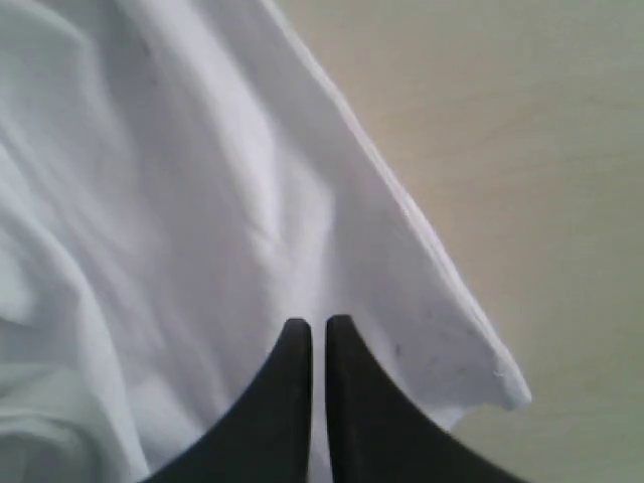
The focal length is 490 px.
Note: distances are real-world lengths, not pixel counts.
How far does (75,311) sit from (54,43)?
9.0 centimetres

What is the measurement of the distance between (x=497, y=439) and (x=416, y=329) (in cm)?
6.9

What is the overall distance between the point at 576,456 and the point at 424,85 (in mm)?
179

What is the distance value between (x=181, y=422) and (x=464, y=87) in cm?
16.9

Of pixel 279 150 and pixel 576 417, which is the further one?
pixel 576 417

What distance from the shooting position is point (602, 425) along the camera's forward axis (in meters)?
0.224

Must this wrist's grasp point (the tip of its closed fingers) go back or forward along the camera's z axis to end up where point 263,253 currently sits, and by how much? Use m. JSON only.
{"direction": "forward", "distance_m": 0.061}

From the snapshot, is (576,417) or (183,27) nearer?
(183,27)

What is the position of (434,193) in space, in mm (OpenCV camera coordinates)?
(44, -11, 192)

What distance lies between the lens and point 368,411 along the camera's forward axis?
7.8 cm

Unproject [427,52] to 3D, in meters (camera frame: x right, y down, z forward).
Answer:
(0.038, -0.060, 0.179)

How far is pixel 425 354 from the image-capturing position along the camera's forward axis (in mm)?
199

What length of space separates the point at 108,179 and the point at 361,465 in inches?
5.65

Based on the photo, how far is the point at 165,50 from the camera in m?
0.166

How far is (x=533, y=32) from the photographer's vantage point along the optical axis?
183mm

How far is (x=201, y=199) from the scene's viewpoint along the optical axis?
0.578ft

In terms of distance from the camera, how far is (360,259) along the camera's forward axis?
190 millimetres

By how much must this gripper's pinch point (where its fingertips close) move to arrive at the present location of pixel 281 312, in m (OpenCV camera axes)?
(-0.017, 0.001, 0.068)

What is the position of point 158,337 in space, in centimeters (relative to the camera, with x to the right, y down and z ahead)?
(-6.2, 4.4, 19.0)

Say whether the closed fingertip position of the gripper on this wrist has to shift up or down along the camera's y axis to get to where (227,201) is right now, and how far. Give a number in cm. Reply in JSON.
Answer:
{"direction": "up", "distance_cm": 4.0}

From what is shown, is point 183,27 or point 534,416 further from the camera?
point 534,416

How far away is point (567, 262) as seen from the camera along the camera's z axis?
0.673ft

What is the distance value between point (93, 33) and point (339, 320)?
12.3 cm

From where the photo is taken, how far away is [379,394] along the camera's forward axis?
8.2cm

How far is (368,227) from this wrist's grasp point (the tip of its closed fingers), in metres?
0.075
